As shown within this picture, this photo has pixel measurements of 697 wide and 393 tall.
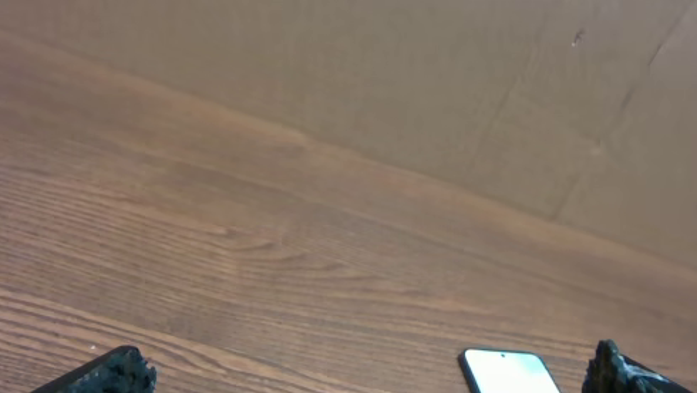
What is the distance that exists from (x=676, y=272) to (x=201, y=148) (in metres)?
0.652

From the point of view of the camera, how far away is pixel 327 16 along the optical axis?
55.9cm

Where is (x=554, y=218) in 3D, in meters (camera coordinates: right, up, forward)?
(0.295, -0.032, 0.646)

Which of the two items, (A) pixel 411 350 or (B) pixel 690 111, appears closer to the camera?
(A) pixel 411 350

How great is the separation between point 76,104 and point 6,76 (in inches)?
3.13

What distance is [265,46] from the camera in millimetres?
581

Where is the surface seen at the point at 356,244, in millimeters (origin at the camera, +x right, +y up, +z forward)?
(8, -45, 439)

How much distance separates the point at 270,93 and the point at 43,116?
250 millimetres

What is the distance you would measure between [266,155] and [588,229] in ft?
1.540

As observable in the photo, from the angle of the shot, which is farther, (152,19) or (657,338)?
(152,19)

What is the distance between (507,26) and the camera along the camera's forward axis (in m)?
0.545

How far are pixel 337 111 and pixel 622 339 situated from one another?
1.374 ft

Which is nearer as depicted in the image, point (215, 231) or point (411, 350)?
point (411, 350)

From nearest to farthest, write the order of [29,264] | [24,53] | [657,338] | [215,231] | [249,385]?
[249,385], [29,264], [215,231], [657,338], [24,53]

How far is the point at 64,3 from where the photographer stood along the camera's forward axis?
582mm

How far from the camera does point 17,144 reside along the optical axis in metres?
0.408

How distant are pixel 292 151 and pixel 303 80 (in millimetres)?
100

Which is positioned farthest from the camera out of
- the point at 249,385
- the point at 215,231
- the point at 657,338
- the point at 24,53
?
the point at 24,53

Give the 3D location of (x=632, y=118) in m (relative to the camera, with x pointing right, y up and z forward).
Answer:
(0.369, 0.101, 0.580)

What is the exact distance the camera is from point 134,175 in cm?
42.1

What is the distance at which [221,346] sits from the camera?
297mm

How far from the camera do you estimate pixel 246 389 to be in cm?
27.6

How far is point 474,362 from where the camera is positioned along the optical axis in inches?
13.45
